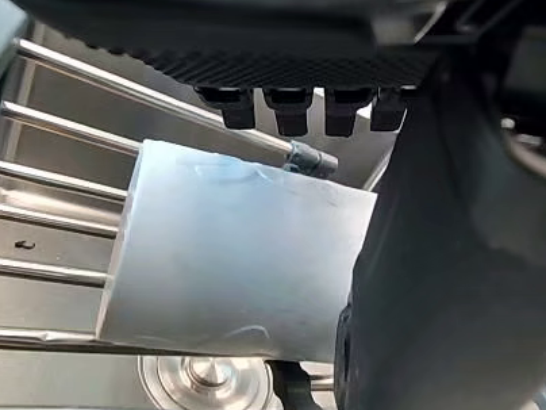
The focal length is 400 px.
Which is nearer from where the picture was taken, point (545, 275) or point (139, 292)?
point (545, 275)

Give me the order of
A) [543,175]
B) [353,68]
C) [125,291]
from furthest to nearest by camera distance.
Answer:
[125,291] → [353,68] → [543,175]

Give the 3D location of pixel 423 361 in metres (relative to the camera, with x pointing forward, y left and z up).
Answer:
(0.070, -0.027, -0.027)

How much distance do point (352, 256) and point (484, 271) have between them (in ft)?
0.228

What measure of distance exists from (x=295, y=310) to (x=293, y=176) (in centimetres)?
4.0

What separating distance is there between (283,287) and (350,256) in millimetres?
23

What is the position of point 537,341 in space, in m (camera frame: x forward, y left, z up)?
(0.058, -0.039, -0.020)

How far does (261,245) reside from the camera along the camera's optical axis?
0.116 meters

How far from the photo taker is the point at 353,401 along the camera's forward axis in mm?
91

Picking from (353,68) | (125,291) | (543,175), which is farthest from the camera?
(125,291)

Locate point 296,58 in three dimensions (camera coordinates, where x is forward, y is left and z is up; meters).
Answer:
(0.062, -0.004, 0.023)

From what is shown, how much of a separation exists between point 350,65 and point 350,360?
0.206 feet

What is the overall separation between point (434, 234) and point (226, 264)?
0.221 feet

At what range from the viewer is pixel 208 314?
11.3 cm

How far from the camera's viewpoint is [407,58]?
0.191ft

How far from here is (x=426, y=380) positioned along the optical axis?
0.072 metres

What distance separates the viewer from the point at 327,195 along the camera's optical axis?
125 mm

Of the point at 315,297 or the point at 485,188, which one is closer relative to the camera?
the point at 485,188

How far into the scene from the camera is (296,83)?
0.077 meters

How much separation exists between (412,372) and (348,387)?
2.4 centimetres

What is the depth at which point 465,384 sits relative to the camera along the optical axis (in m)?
0.069

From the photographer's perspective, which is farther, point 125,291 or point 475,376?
point 125,291

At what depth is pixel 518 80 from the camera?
4.7cm
